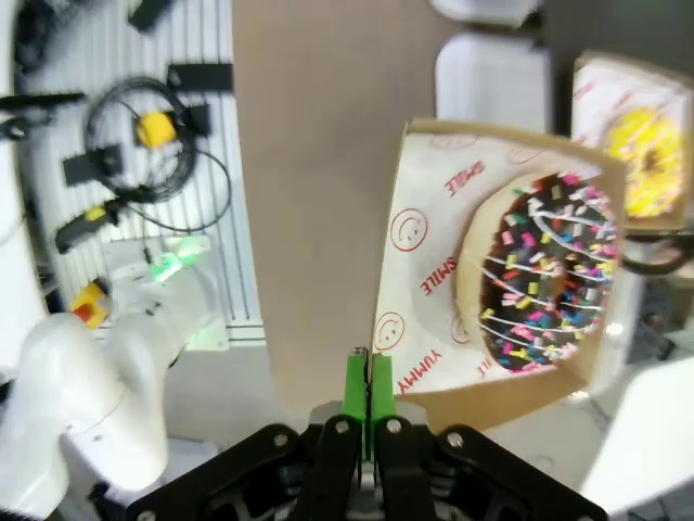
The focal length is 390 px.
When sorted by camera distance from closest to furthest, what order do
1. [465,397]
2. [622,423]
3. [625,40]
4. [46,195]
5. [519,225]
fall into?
[519,225]
[465,397]
[625,40]
[46,195]
[622,423]

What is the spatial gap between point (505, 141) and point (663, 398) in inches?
39.18

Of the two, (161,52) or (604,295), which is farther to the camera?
(161,52)

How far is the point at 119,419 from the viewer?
0.384 meters

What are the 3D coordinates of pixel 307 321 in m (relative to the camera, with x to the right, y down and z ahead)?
(-0.061, 0.078, 0.585)

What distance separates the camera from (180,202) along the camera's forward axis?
25.86 inches

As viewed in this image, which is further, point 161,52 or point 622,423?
point 622,423

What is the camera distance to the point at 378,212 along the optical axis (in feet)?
1.716

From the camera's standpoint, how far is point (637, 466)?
82.5cm

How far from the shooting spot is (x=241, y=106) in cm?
46.7

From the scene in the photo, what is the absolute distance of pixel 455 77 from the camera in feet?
1.454

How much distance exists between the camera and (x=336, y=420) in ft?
0.345

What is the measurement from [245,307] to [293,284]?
0.215m

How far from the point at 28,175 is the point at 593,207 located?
3.061 feet

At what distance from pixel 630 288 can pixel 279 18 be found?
0.544m

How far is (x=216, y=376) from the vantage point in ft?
5.932

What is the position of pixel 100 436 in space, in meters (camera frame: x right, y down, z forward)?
(-0.286, 0.193, 0.360)

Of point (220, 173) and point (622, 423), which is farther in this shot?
point (622, 423)

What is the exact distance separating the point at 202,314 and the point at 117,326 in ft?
0.673

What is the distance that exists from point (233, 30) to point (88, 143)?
37.8cm

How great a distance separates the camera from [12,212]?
1.869 ft

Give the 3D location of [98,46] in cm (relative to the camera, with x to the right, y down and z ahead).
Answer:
(-46.6, -41.7, 53.9)

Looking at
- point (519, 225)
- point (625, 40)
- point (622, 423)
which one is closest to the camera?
point (519, 225)
